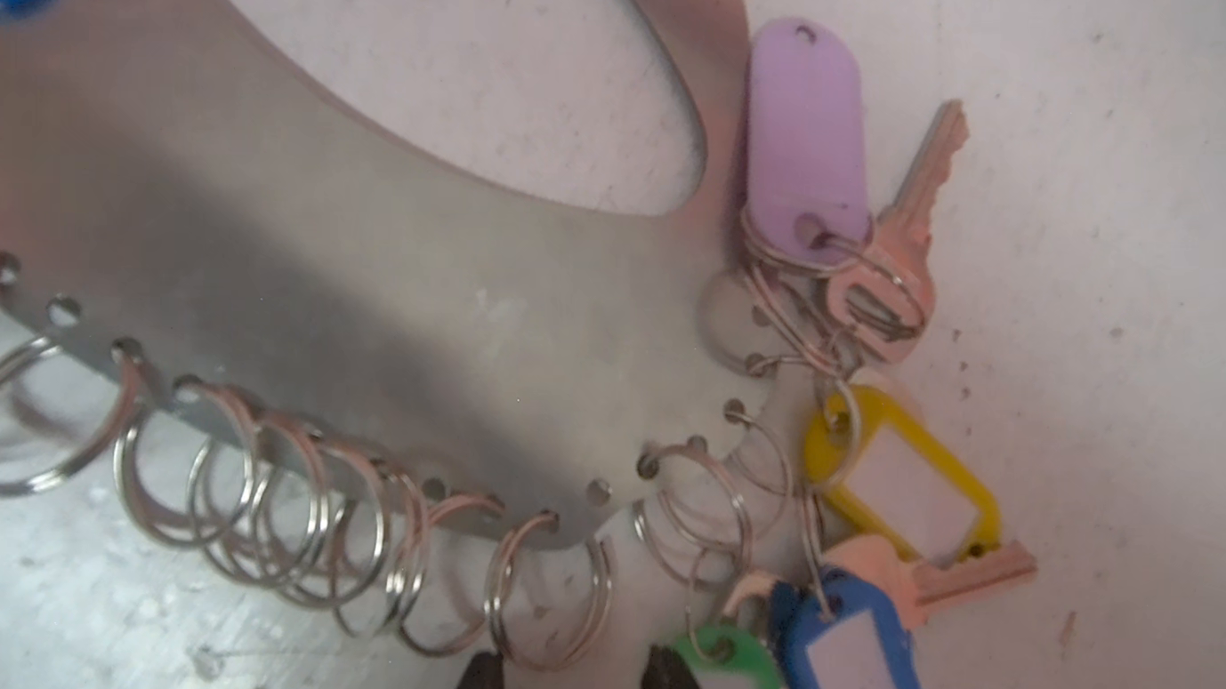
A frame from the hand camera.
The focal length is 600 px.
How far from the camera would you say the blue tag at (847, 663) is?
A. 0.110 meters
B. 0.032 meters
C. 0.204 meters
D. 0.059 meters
A
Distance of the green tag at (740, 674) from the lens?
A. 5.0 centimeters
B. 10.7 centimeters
B
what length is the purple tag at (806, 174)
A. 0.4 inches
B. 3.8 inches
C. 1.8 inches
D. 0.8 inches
C
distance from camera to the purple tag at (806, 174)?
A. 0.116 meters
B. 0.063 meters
A
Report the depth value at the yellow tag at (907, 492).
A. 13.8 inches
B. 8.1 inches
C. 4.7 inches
C
